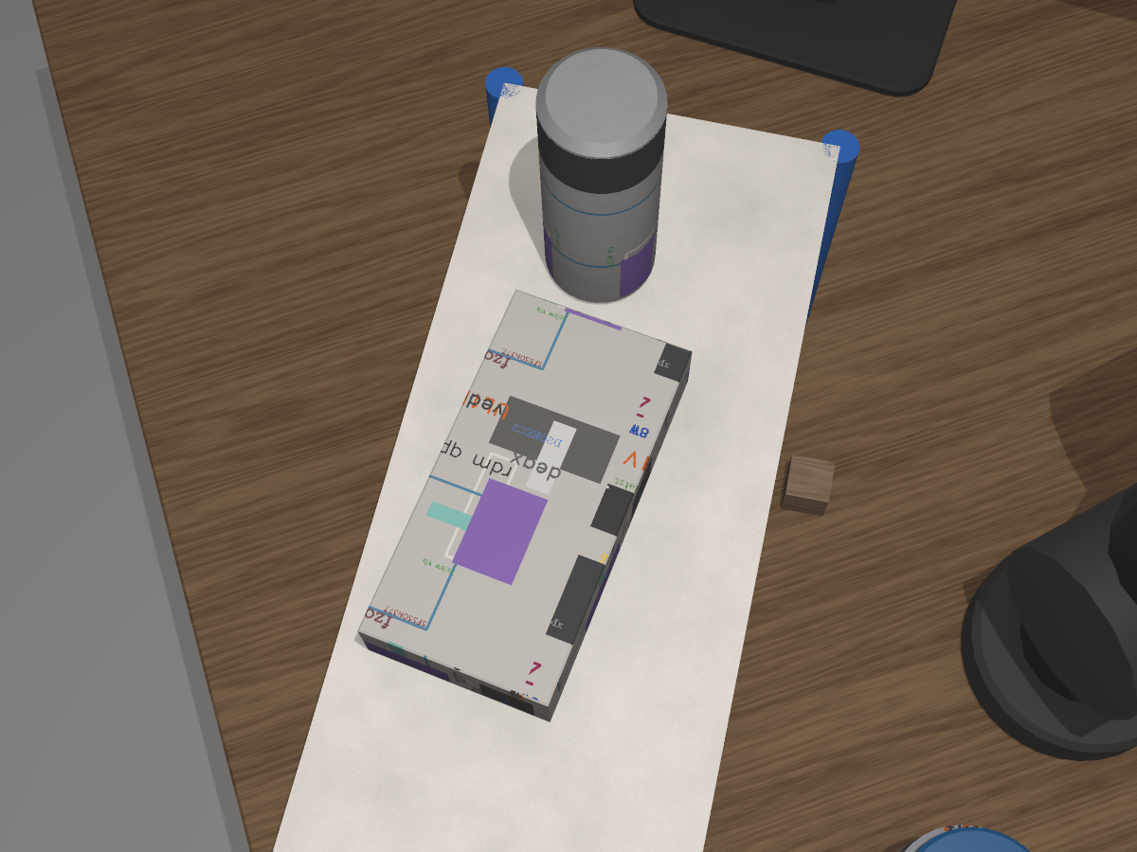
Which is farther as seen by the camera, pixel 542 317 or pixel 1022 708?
pixel 1022 708

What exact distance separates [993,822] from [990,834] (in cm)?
13.3

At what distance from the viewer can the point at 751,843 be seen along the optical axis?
838 millimetres

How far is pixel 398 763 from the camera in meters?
0.62

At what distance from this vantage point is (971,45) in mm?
1043

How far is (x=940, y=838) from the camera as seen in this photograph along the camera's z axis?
2.347 ft

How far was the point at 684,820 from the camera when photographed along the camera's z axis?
61.2 cm

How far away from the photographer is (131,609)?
1800 millimetres

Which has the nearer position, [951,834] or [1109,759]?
[951,834]

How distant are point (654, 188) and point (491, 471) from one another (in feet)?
0.46

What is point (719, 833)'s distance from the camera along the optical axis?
840 millimetres

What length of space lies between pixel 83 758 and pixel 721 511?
4.249 ft

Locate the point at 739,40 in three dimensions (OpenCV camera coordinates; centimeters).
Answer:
(12.0, -27.2, 103.5)

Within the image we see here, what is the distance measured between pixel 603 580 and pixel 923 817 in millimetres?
323

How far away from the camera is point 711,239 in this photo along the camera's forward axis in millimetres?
716

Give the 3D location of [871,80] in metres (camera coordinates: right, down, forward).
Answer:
(0.210, -0.240, 1.021)

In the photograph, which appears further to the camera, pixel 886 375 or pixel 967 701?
pixel 886 375
